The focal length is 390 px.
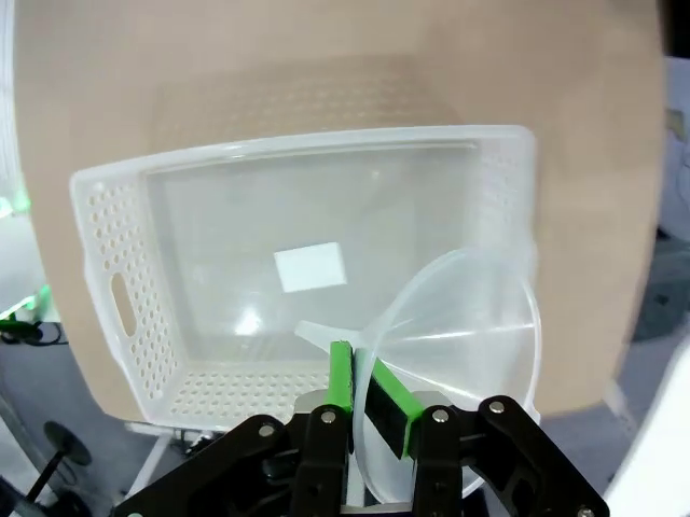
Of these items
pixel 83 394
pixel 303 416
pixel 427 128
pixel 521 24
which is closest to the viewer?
pixel 303 416

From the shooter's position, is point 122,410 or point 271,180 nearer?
point 271,180

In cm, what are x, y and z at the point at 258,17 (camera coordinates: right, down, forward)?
(-6.4, -17.9, 24.1)

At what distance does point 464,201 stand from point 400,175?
5.3cm

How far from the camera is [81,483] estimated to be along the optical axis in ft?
5.453

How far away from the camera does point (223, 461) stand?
3.59 inches

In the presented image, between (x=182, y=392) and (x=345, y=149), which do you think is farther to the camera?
(x=182, y=392)

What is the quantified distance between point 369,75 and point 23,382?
2122 mm

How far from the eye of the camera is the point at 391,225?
296 mm

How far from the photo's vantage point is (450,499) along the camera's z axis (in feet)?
0.250

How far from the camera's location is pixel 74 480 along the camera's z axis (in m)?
1.665

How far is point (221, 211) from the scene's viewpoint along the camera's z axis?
0.298 m

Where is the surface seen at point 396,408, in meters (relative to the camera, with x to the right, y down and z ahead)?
(0.016, 0.046, 0.119)

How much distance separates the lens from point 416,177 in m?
0.281

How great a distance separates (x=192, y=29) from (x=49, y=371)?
176.2 centimetres

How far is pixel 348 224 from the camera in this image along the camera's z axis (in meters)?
0.298

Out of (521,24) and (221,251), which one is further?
(221,251)

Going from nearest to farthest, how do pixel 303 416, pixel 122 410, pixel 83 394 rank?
pixel 303 416, pixel 122 410, pixel 83 394

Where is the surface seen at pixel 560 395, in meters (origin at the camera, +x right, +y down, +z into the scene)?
(0.229, 0.141, 0.361)

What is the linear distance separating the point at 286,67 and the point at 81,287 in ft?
0.945

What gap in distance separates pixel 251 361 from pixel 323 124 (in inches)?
8.59

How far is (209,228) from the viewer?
0.304m

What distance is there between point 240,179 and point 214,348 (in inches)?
6.30
